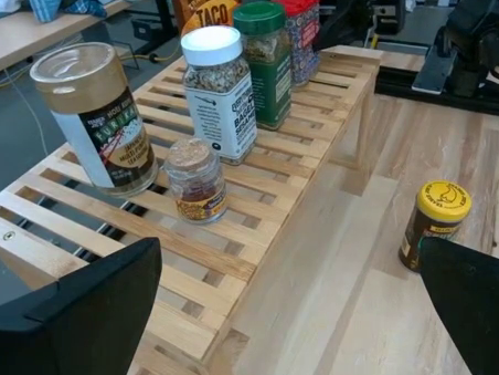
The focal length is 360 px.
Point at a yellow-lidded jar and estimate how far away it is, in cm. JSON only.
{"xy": [442, 208], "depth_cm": 35.0}
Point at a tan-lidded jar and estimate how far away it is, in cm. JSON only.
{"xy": [78, 76], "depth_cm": 23.0}
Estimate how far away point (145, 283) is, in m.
0.092
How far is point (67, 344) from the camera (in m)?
0.061
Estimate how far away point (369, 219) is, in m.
0.504
